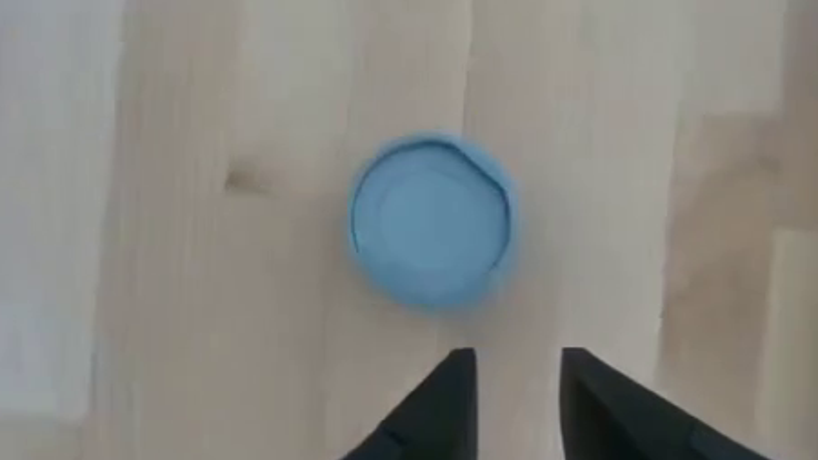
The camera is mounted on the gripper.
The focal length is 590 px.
### How far away is the small teal round-topped tin can at (433, 197) from the hand's fingertips? Give it in centimetres.
About 14.5 cm

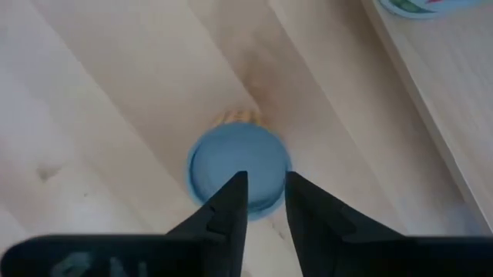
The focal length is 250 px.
### How far away is the can at (239, 146) from the hand's fingertips? Give it in centimetres.
About 4.8 cm

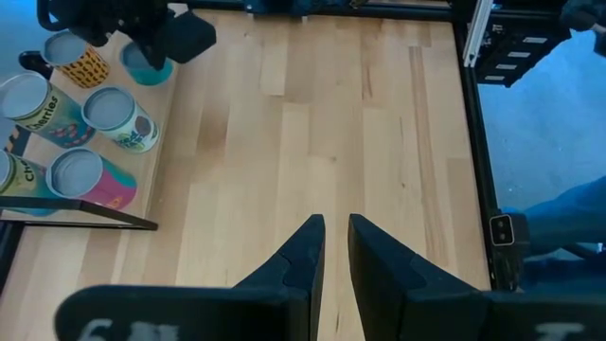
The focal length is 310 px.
### How far away is the red-lettered can at (85, 178) from the hand's fingertips? Give it in centimetres.
About 37.3 cm

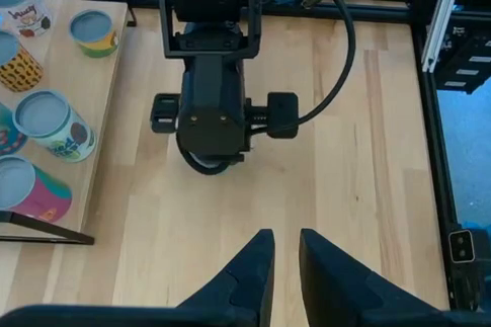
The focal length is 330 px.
### How far away is the red-lettered can at (15, 187) from the hand's fingertips? Give it in centimetres.
About 37.5 cm

